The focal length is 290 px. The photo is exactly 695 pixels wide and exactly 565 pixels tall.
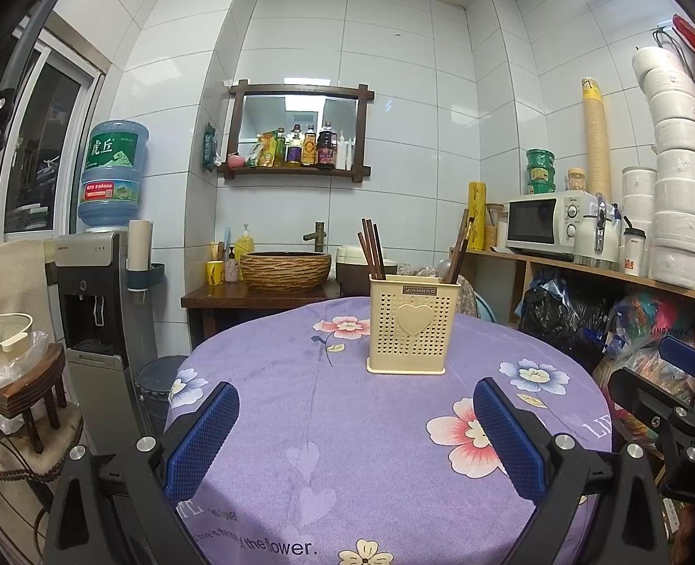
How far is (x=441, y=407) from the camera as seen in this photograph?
0.354 meters

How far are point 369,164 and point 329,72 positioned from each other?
620 millimetres

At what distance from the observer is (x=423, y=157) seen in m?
1.485

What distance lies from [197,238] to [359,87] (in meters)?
1.140

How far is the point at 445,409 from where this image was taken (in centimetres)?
34.9

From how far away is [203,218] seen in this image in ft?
3.875

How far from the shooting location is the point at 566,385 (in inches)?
14.80

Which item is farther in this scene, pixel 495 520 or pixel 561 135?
pixel 561 135

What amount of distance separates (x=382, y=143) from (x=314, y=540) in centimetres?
161.5

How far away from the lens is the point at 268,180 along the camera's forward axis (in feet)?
4.524

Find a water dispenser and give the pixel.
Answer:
(98, 289)

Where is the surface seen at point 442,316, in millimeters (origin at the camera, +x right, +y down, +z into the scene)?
(148, 52, 434)

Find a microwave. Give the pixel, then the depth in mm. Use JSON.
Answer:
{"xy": [548, 225], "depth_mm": 938}

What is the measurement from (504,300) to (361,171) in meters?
0.984

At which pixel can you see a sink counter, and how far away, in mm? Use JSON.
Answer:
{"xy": [261, 294], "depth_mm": 1038}

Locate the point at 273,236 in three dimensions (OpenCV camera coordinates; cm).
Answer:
(-37.2, -23.2, 142.7)

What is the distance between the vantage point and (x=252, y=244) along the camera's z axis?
1.380 metres

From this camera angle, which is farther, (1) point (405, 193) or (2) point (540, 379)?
(1) point (405, 193)

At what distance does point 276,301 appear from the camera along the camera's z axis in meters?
1.004

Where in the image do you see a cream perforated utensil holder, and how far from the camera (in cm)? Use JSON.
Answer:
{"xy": [410, 323], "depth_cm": 43.8}

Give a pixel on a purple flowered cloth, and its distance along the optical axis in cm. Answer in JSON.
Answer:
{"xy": [337, 455], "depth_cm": 26.1}

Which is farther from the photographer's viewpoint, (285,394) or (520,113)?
(520,113)
